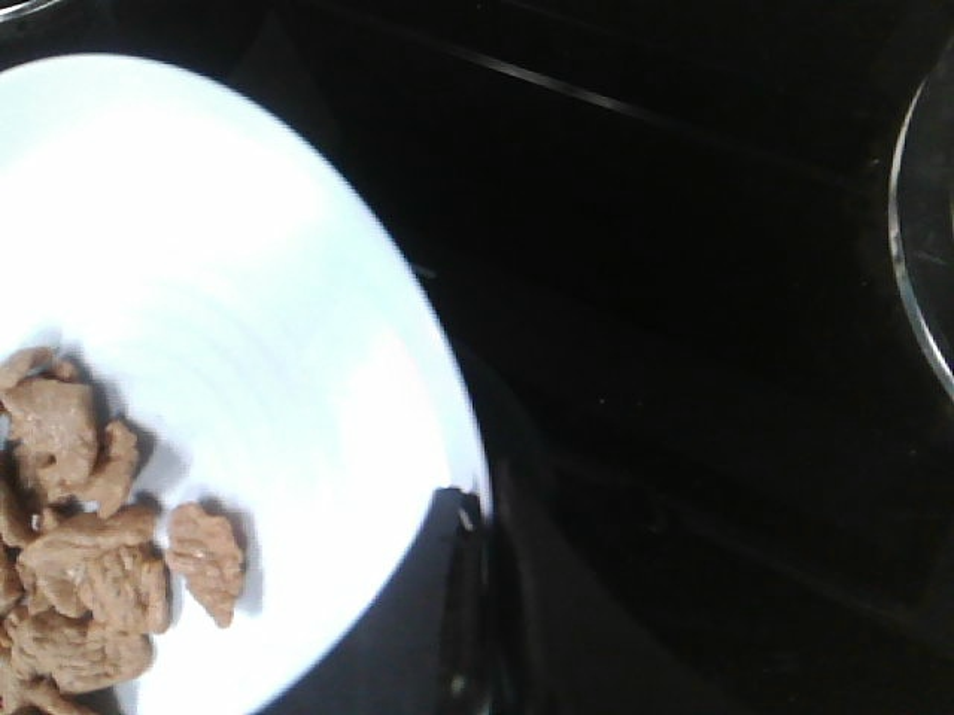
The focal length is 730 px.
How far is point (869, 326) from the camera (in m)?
0.20
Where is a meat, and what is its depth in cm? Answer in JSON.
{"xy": [203, 551], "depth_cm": 15.1}
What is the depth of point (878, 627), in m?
0.18
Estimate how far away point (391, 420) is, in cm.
13.4
